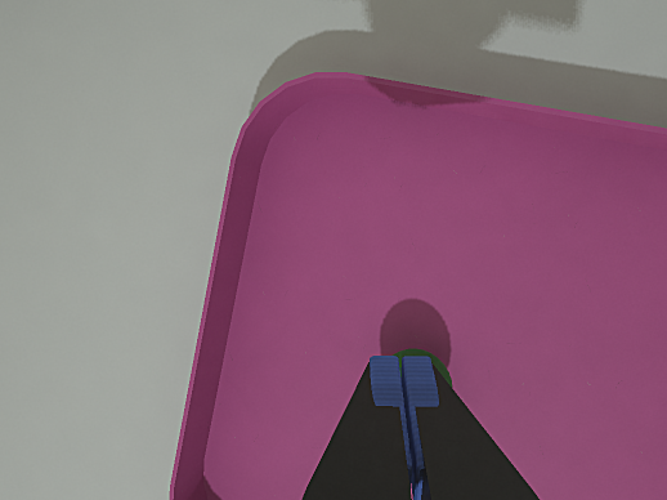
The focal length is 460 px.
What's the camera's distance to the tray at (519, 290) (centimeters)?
Somewhere near 22 centimeters.
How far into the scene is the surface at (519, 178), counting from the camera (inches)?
It's about 8 inches away.
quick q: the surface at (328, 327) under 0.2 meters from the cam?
no
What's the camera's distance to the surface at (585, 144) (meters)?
Maybe 0.21 meters.
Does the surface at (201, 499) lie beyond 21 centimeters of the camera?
yes
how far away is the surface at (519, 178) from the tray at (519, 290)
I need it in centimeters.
They're about 6 centimeters apart.
